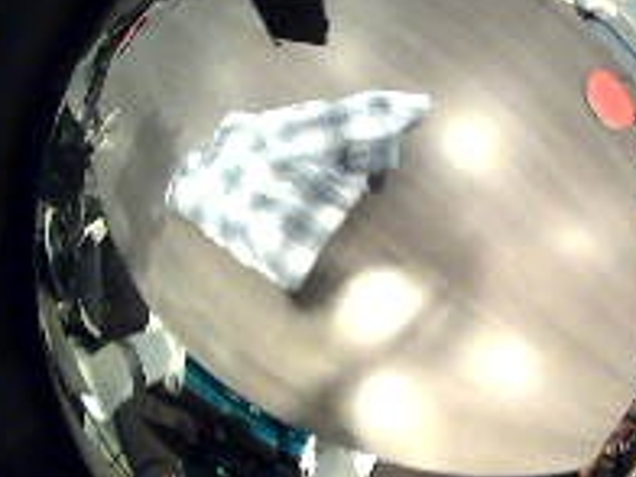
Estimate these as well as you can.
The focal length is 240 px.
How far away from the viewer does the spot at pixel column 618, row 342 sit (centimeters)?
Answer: It's about 19.7 cm away.
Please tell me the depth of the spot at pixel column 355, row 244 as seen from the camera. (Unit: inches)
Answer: 14.2 in or so.
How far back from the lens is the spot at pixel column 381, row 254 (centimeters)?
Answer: It's about 34.8 cm away.
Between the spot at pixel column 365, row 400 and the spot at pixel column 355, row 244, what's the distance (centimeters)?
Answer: It's about 23.9 cm.
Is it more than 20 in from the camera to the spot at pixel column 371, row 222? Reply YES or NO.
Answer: NO
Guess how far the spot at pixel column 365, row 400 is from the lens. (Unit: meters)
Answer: 0.346 m.
